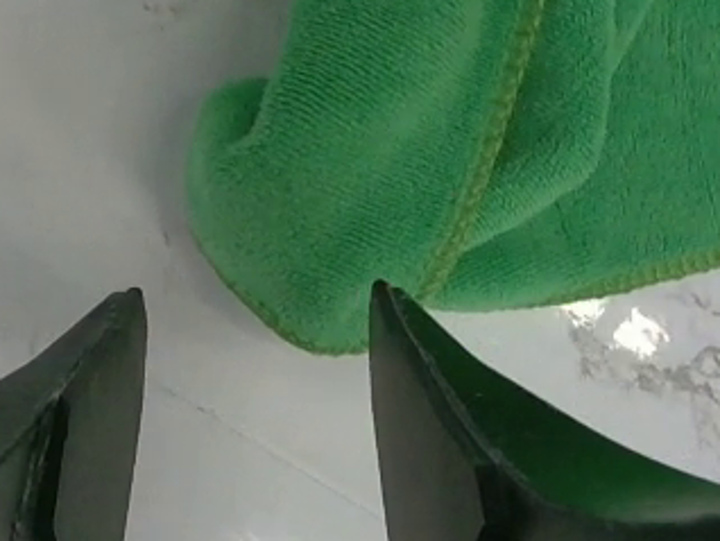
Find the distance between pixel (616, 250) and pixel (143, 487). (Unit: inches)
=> 4.7
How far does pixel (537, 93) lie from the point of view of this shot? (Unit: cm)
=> 18.3
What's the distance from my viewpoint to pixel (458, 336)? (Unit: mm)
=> 211
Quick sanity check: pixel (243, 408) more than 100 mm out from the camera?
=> yes
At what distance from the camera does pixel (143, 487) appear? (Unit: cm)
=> 19.5
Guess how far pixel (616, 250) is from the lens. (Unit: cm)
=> 21.3
